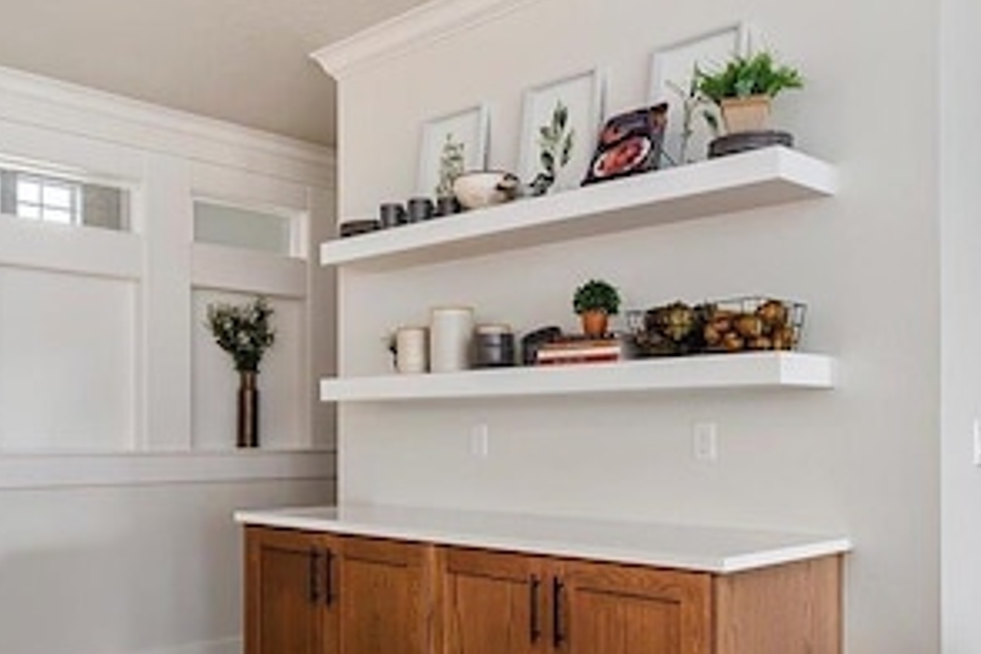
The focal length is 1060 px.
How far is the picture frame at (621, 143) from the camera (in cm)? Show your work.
Edges: (584, 182), (667, 104)
Physical size: about 31.7 cm
Size in pixels = sqrt((667 - 584)^2 + (182 - 104)^2) = 114 px
Depth = focal length * physical size / size in pixels = 1060 * 31.7 / 114 = 294.8 cm
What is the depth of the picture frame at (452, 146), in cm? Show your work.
Edges: (450, 111), (450, 194)
Physical size: about 29.0 cm
Size in pixels = 194 - 111 = 83 px
Depth = focal length * physical size / size in pixels = 1060 * 29.0 / 83 = 370.4 cm
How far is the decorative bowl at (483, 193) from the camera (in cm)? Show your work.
Edges: (452, 196), (521, 184)
Physical size: about 21.6 cm
Size in pixels = sqrt((521 - 452)^2 + (196 - 184)^2) = 70 px
Depth = focal length * physical size / size in pixels = 1060 * 21.6 / 70 = 327.1 cm
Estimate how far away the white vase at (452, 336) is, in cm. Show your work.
Edges: (452, 306), (452, 373)
Physical size: about 21.8 cm
Size in pixels = 373 - 306 = 67 px
Depth = focal length * physical size / size in pixels = 1060 * 21.8 / 67 = 344.9 cm
